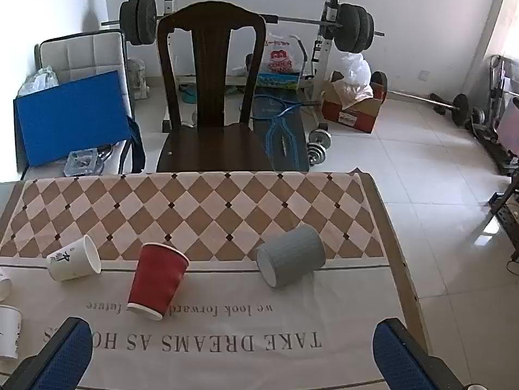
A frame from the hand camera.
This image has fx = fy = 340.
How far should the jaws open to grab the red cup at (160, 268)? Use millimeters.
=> 73 millimeters
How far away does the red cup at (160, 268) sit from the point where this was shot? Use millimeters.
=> 527 millimeters or so.
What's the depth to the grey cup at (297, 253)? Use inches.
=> 21.6 inches, roughly.
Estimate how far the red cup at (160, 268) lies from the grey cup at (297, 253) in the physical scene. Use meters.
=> Looks like 0.223 meters.
